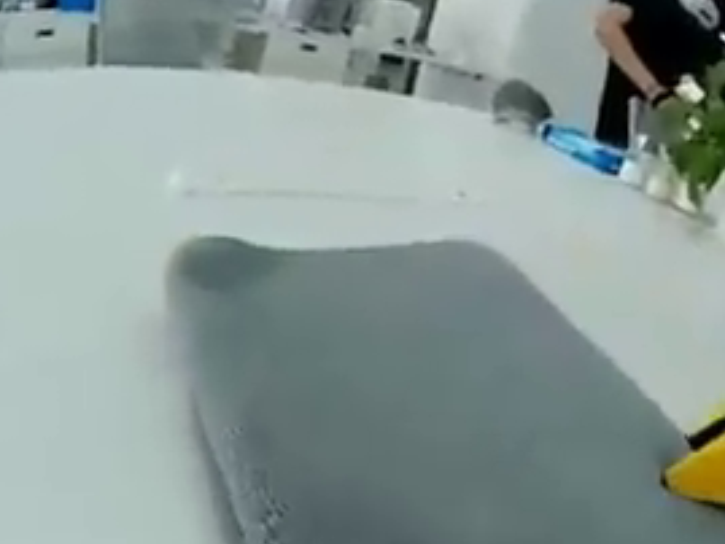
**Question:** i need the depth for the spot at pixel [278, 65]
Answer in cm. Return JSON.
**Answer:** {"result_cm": 256.2}

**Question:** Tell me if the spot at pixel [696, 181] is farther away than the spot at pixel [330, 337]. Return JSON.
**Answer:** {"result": true}

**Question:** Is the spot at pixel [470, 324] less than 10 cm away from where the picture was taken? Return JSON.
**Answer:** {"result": false}

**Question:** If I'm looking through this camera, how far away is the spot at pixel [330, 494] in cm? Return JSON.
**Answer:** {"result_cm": 13.4}

